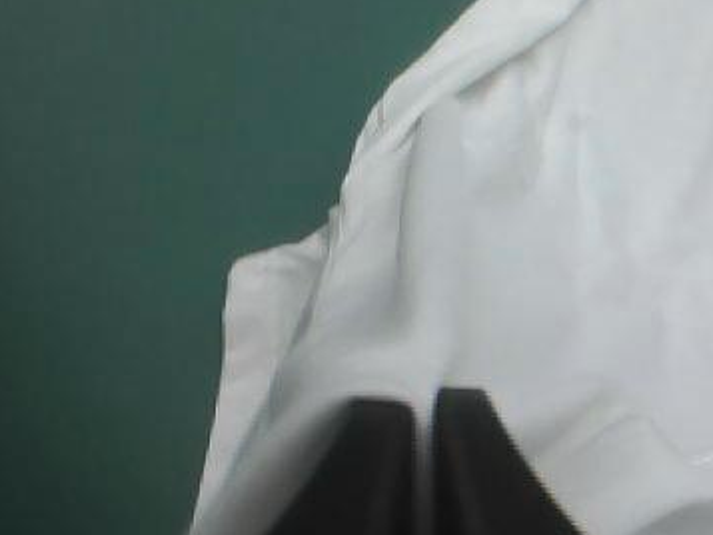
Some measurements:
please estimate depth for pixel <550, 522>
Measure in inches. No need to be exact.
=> roughly 3 inches
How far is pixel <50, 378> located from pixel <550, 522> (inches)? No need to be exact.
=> roughly 14 inches
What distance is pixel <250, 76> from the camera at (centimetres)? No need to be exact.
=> roughly 48 centimetres
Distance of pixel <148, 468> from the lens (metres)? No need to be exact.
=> roughly 0.39 metres
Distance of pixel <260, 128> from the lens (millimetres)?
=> roughly 465 millimetres
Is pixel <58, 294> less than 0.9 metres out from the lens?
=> yes
